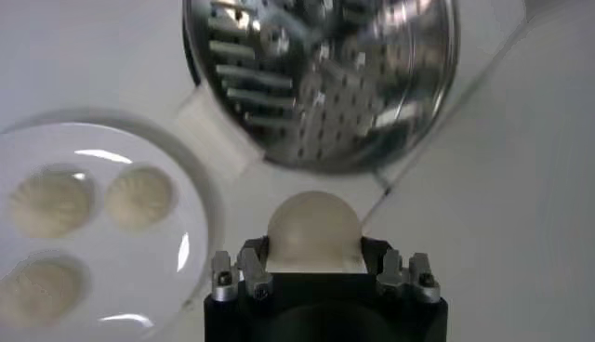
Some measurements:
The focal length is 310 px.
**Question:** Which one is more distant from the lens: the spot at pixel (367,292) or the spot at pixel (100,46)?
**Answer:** The spot at pixel (100,46).

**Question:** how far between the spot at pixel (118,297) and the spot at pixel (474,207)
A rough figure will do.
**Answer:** ~697 mm.

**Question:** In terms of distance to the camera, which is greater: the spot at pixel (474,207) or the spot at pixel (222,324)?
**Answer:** The spot at pixel (474,207).

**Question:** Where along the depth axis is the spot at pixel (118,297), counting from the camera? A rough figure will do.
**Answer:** ~445 mm.

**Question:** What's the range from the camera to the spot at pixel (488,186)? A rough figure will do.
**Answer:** ~678 mm.

